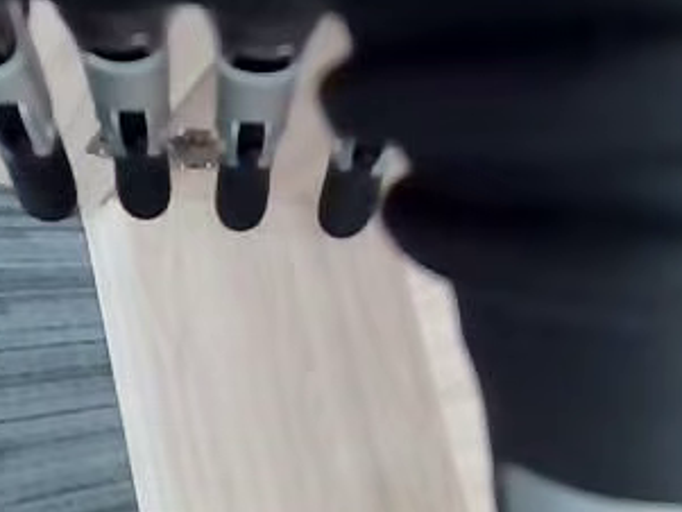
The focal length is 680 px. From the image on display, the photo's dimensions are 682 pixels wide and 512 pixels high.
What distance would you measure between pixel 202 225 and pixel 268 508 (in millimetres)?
272

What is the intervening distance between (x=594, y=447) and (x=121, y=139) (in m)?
0.113

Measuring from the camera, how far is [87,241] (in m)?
0.636

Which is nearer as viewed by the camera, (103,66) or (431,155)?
(431,155)

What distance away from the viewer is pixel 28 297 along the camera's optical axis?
58.0 centimetres

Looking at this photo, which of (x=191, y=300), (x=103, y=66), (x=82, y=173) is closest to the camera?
(x=103, y=66)

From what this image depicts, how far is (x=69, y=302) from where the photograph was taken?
60.3cm

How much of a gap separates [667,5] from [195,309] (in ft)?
1.980

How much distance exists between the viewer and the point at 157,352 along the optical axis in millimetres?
581

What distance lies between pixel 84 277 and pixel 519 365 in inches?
24.57

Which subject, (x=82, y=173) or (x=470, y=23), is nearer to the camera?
(x=470, y=23)

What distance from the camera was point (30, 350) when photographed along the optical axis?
56.5 cm

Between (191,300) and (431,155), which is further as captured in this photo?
(191,300)

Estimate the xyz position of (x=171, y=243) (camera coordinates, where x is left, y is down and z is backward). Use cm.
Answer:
(15.7, -1.2, -62.6)

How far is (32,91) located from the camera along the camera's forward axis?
4.81 inches

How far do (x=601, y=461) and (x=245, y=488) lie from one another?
1.929 feet

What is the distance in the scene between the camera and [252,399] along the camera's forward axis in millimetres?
628

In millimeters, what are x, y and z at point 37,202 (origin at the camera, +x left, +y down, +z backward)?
(72, -13, -159)

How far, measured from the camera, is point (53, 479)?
539mm

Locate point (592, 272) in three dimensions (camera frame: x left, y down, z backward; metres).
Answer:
(-0.015, 0.001, -0.046)

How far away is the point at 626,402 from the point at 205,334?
1.947 feet

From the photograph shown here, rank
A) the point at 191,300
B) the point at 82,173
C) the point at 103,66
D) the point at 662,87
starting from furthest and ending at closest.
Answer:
1. the point at 191,300
2. the point at 82,173
3. the point at 103,66
4. the point at 662,87

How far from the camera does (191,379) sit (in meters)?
0.595
